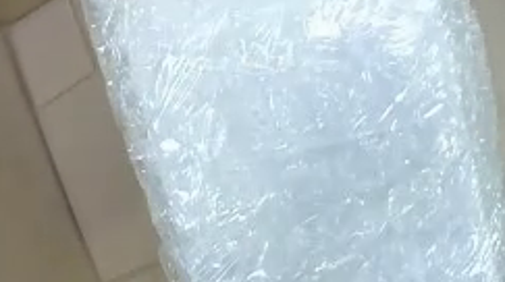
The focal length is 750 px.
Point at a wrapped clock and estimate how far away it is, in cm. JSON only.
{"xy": [308, 195], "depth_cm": 10.0}
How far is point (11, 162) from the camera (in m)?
0.282
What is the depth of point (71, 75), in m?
0.308
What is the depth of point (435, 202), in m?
0.100
